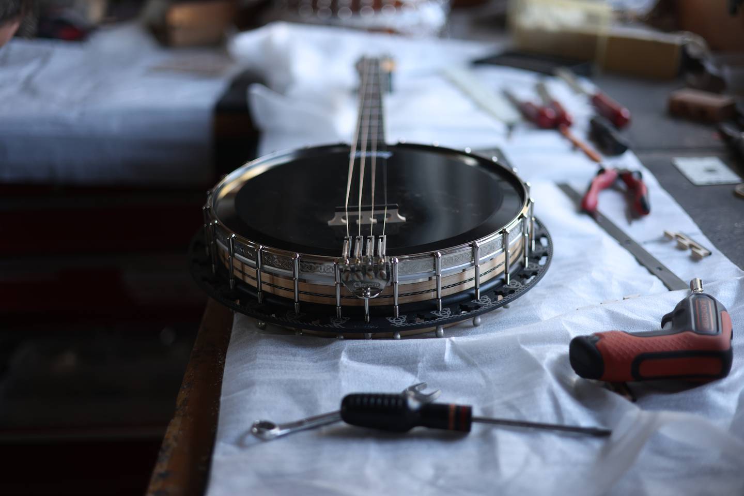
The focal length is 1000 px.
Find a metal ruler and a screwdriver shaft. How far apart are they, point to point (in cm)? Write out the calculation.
Metal ruler: pixel (631, 245), depth ~ 96.2 cm
Screwdriver shaft: pixel (545, 427), depth ~ 69.7 cm
Offset across the image ~ 18.0 cm
Depth offset = 96.2 - 69.7 = 26.5 cm
Total distance = sqrt(offset across the image**2 + depth offset**2) = sqrt(18.0**2 + 26.5**2) = 32.0 cm
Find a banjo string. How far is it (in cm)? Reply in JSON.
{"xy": [356, 141], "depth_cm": 101.7}
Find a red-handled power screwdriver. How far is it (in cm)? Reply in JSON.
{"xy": [662, 348], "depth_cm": 71.2}
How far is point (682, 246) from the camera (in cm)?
95.1
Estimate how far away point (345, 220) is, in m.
0.852
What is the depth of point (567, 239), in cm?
97.8
